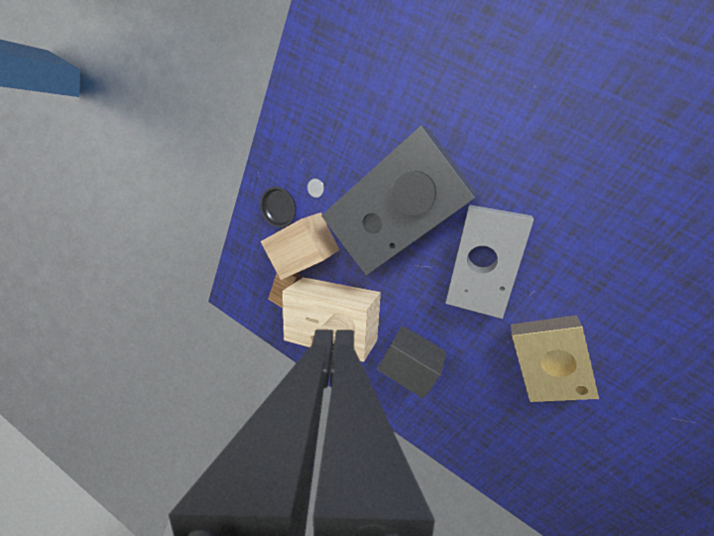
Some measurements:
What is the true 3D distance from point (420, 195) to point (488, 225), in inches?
3 in

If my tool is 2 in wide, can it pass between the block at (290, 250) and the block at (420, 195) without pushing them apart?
no

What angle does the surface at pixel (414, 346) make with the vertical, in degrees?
0 deg

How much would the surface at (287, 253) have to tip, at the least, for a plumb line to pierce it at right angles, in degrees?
0 deg

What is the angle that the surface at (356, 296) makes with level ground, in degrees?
90 deg

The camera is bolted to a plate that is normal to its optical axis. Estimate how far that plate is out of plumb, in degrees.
62 deg

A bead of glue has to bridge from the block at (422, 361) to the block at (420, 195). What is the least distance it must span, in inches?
4 in

